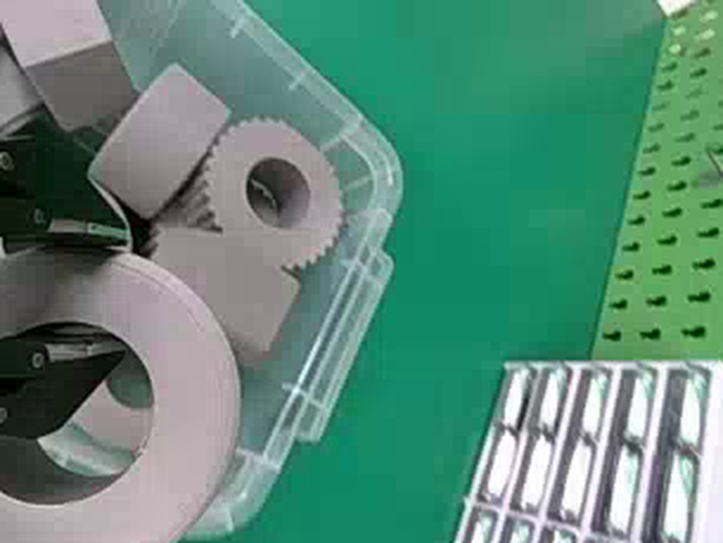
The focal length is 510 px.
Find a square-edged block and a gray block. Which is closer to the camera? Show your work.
Square-edged block: at (160, 141), depth ≈ 31.8 cm
Gray block: at (247, 290), depth ≈ 28.7 cm
Compare the depths: 28.7 < 31.8
Closer to the camera: gray block
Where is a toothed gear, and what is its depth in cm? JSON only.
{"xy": [264, 190], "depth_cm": 39.7}
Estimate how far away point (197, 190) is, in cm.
33.6
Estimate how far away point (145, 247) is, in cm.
37.0
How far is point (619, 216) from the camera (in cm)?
79.4
